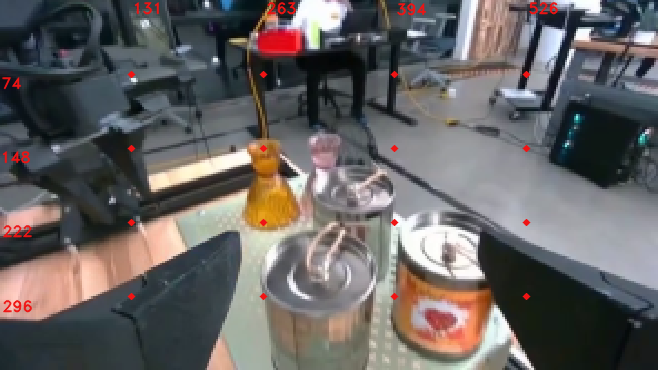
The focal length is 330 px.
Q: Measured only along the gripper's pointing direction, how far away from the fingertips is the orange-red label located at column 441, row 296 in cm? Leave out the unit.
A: 8.4
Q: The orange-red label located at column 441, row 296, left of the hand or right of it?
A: right
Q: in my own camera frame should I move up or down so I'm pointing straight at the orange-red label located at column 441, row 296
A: down
